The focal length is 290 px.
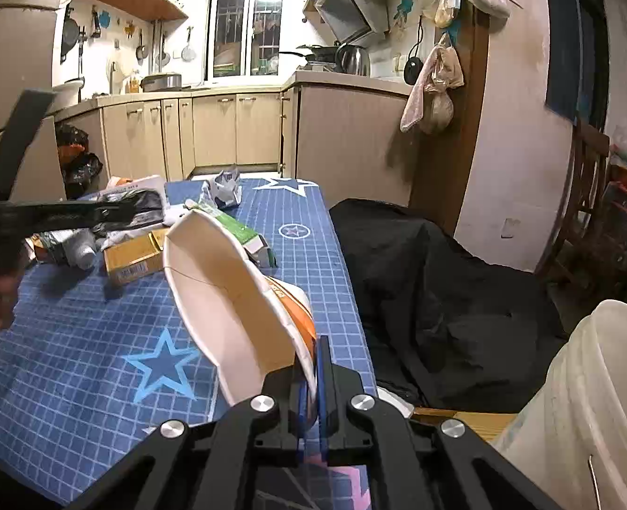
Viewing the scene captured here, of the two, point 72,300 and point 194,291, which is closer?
point 194,291

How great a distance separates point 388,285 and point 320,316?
0.60m

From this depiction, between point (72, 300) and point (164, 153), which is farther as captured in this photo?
point (164, 153)

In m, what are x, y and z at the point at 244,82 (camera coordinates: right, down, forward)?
(-0.697, -1.775, 2.513)

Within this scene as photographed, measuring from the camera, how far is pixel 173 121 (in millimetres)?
1729

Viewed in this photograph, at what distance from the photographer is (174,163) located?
1884 mm

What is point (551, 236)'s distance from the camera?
3.568 ft

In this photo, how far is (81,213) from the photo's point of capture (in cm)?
15.3

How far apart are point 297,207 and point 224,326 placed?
0.34 metres

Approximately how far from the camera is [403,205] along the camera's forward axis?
1.25 meters

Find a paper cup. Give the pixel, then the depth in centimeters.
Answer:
(235, 306), 13.1 centimeters

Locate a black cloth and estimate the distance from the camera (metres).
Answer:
(428, 287), 0.782 metres

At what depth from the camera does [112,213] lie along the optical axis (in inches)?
8.09

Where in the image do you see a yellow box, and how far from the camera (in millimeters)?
(132, 260), 265 millimeters

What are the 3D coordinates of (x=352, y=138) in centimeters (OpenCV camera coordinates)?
(15.0, -46.1, 106.4)

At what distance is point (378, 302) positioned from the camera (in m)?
0.84

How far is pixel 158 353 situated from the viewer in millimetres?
194

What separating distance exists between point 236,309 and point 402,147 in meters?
1.16

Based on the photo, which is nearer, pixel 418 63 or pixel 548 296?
pixel 548 296

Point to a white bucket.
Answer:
[615,413]

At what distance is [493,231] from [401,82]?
0.86 m
